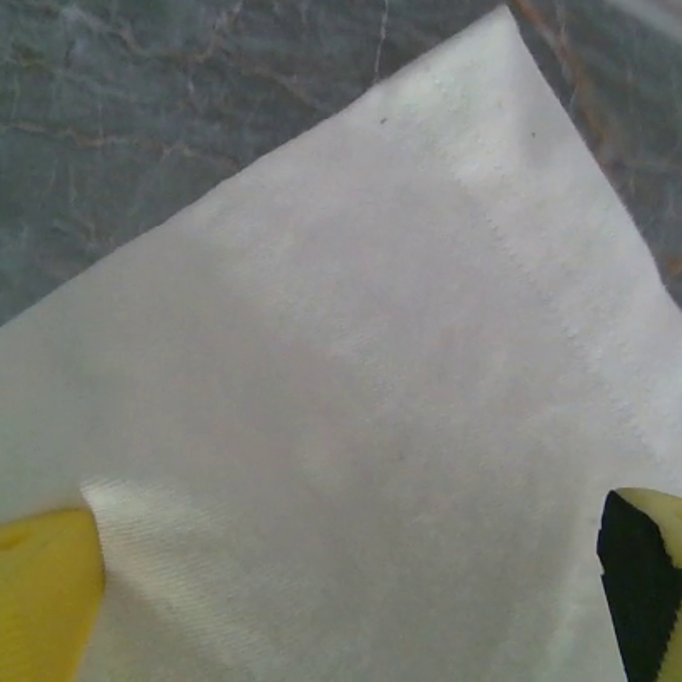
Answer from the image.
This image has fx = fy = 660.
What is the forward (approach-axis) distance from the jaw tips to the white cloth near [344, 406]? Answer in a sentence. Along where the gripper points, the separation between its tips and the white cloth near [344, 406] is 2.0 cm.
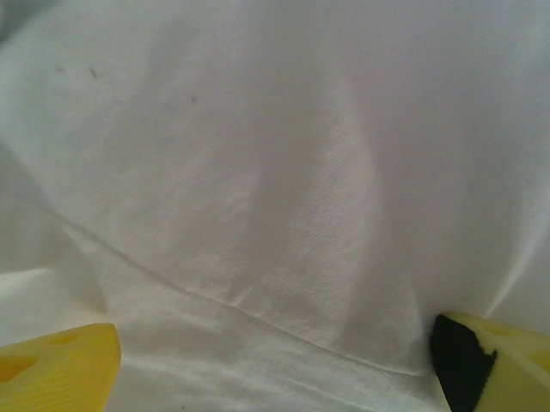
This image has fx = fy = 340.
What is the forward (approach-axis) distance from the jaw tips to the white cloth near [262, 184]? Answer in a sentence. Along where the gripper points, the separation between its tips and the white cloth near [262, 184] is 1.4 cm.
